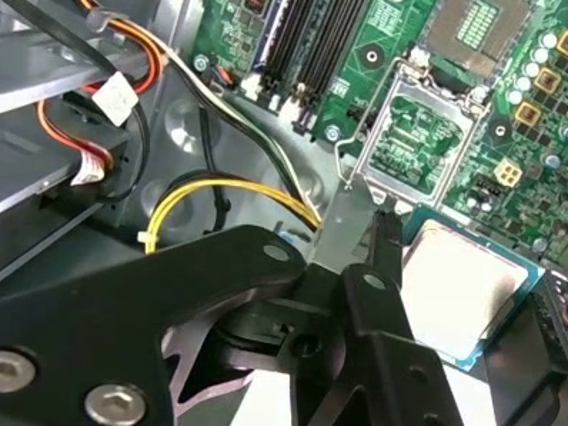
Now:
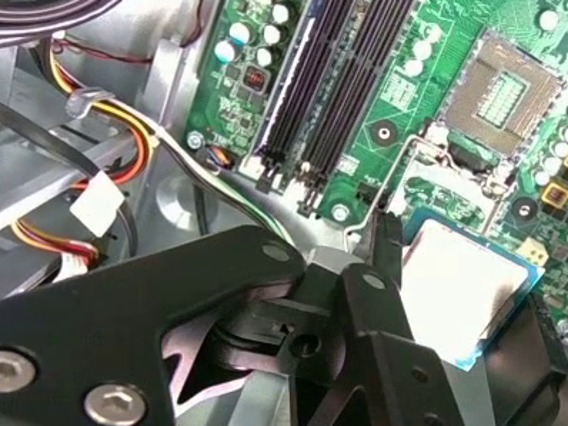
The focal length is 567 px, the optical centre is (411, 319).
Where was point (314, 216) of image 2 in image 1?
[309, 137]
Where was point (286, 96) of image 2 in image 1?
[282, 18]
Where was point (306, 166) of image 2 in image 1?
[301, 86]
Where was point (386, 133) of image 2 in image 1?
[373, 56]
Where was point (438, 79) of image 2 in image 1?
[420, 4]
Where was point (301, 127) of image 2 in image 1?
[297, 51]
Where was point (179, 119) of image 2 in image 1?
[186, 44]
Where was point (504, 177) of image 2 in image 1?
[481, 98]
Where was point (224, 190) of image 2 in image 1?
[227, 111]
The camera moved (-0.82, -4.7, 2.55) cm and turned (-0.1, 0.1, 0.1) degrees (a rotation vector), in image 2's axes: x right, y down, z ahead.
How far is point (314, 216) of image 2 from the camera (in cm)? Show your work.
Match in image 1: (309, 137)
Lens distortion: small
With the camera's turn undone = (309, 137) rotated by (0.1, -0.1, -0.1) degrees = (308, 136)
Parallax in y = 136 - 216 = -80 px
Pixels from centre = 136 - 319 = -183 px
Depth = (focal length * move down - pixels from centre * move ahead) / parallax = (567 * (-4.7) - (-183) * 2.55) / (-80) = (-2664.9 - (-466.65)) / (-80) = -2198.25 / (-80) = 27.5 cm
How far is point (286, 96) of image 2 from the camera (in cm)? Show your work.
Match in image 1: (282, 18)
Lens distortion: small
With the camera's turn undone = (282, 18) rotated by (0.1, -0.1, -0.1) degrees = (280, 17)
Parallax in y = 17 - 96 = -79 px
Pixels from centre = 17 - 319 = -302 px
Depth = (focal length * move down - pixels from centre * move ahead) / parallax = (567 * (-4.7) - (-302) * 2.55) / (-79) = (-2664.9 - (-770.1)) / (-79) = -1894.8 / (-79) = 24.0 cm
